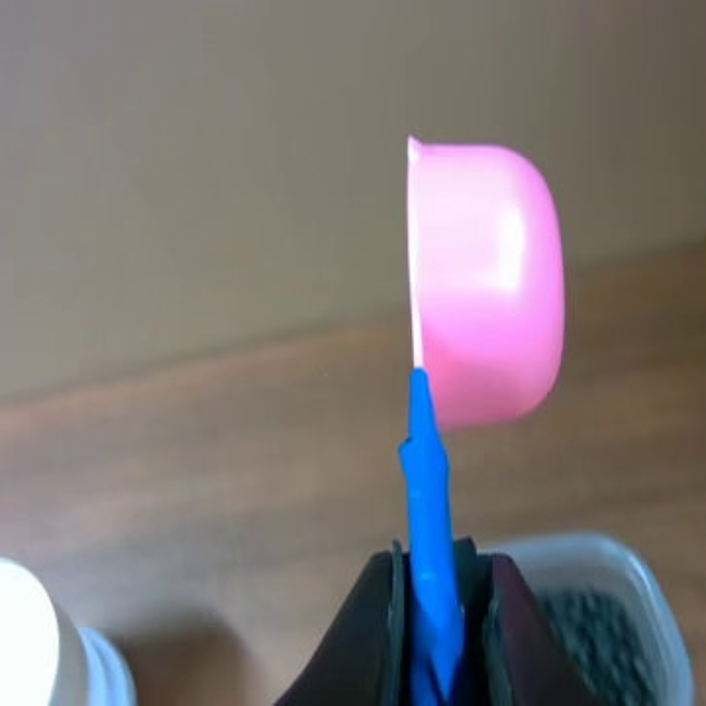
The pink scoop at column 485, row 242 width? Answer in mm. 32
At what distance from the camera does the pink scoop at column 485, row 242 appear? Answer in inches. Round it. 5
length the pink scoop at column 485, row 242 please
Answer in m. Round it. 0.06
